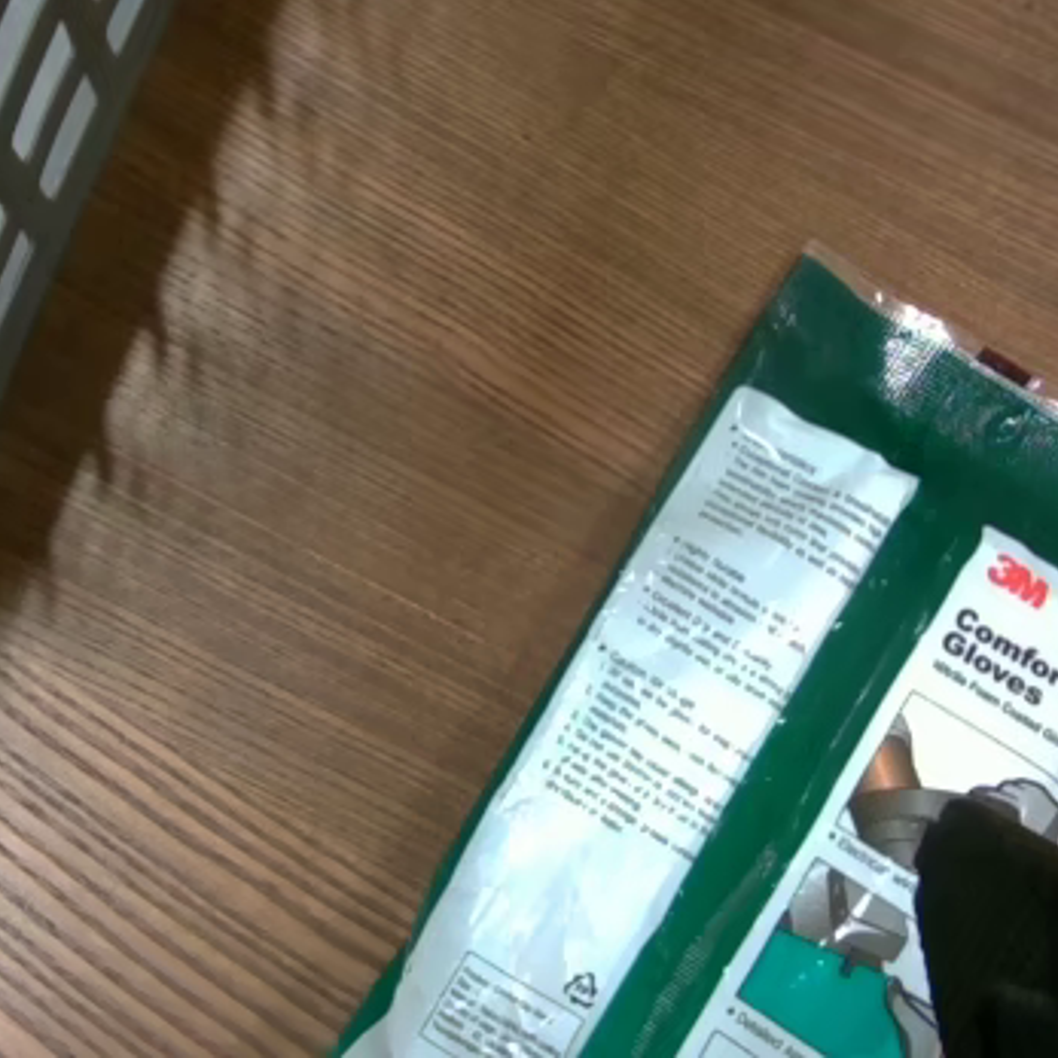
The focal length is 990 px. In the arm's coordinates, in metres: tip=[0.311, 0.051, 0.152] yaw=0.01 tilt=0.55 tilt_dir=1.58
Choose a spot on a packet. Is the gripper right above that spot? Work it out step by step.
Packet: at (894, 617)
Spot straight below the gripper: (406, 697)
Gap right in the picture ≈ 0.122 m
Gap up in the picture ≈ 0.023 m
Picture right, in the arm's axes = (cos(yaw), sin(yaw)) = (cos(0.01), sin(0.01)) = (1.000, 0.010)
Picture up, in the arm's axes = (-sin(yaw), cos(yaw)) = (-0.010, 1.000)
Move = gap right × picture right + gap up × picture up = 0.122 × (1.000, 0.010) + 0.023 × (-0.010, 1.000) = (0.122, 0.024) m
Goal = tip + move = (0.311, 0.051) + (0.122, 0.024) = (0.433, 0.075) m
Length of the move = √(0.122² + 0.024²) = 0.124 m
Lined up (within 0.02 m)? 0.124 ≥ 0.02, so no
